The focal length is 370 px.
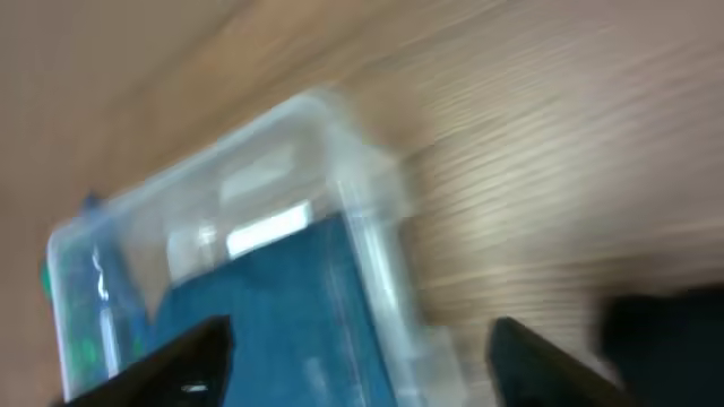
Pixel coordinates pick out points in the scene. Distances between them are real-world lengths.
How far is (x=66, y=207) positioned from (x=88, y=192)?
8.4 cm

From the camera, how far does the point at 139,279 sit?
0.544 metres

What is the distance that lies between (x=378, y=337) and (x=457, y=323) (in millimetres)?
71

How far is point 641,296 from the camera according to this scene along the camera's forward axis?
258 millimetres

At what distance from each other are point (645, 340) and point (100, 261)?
0.689m

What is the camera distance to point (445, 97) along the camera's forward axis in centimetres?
32.8

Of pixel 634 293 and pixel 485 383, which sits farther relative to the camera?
pixel 485 383

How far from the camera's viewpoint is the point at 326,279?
1.106 ft

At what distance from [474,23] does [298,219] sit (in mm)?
253

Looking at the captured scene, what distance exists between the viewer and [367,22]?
366 millimetres

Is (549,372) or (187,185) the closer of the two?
(549,372)

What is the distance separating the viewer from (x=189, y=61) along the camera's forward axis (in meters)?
0.497

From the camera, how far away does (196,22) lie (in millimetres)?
481

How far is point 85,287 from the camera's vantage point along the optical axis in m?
0.563

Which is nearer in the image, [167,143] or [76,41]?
[167,143]

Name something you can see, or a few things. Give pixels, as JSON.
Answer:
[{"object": "garment", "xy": [260, 317]}]

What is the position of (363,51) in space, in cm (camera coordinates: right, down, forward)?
(0.5, -15.1, 36.8)

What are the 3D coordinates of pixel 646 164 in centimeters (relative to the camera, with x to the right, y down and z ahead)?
(20.4, -2.7, 25.7)
